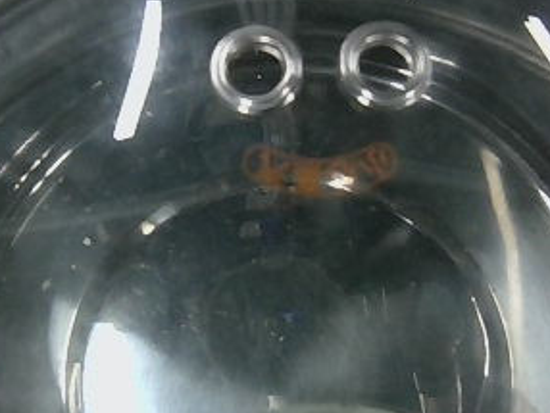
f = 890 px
[request] Is point (237, 95) more remote from the camera than point (283, 358)? Write 1 for yes and 0 for no.
[reply] 0
[request] how far away is point (349, 183) from the camera in this shot
[cm] A rough figure will do. Reply in plain English.
[reply] 26 cm, roughly.
[request] Quick check: how far is point (458, 356) from point (283, 358), in cm? A rough figure will do. Reply in plain English.
[reply] About 5 cm apart.
[request] 10 cm — is point (108, 314) closer than that to the camera? Write 1 for yes and 0 for no.
[reply] 0
[request] Any idea how far point (350, 189) is from point (108, 314), in cm? A rough figure will do. Reply in plain English.
[reply] My estimate is 8 cm.
